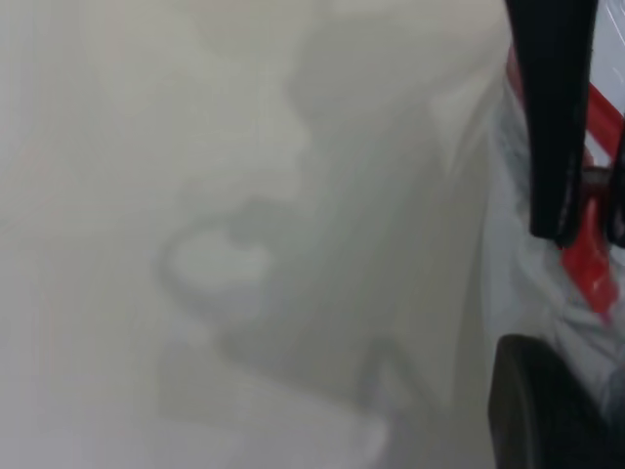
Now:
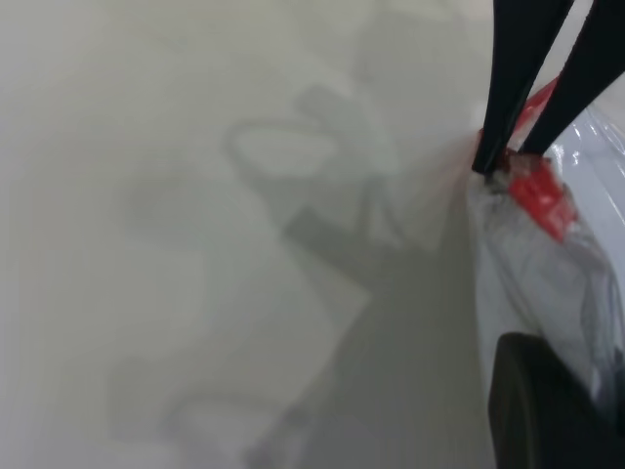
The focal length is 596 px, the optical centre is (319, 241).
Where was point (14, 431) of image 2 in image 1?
out of view
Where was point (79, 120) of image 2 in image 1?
[36, 261]
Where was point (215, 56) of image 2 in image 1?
[157, 141]
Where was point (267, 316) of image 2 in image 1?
[273, 424]
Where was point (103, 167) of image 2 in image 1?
[70, 306]
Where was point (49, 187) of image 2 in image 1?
[21, 346]
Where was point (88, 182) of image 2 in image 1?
[59, 327]
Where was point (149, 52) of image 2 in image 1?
[90, 160]
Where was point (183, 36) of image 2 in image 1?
[120, 130]
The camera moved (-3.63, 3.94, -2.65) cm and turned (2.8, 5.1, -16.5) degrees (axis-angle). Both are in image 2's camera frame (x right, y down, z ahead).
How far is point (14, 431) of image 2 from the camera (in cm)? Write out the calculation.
In image 1: out of view, so can't triangulate
Depth ~ 21.0 cm
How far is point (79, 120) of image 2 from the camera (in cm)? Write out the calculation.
In image 1: (36, 261)
Lens distortion: small
With the camera's turn undone = (36, 261) rotated by (-2.8, -5.1, 16.5) degrees = (-29, 198)
Parallax in x = -29 - 79 = -108 px
Pixels from centre = -29 - 319 = -348 px
Depth = (focal length * move right - pixels from centre * move ahead) / parallax = (596 * (-3.63) - (-348) * (-2.65)) / (-108) = (-2163.48 - 922.2) / (-108) = -3085.68 / (-108) = 28.6 cm
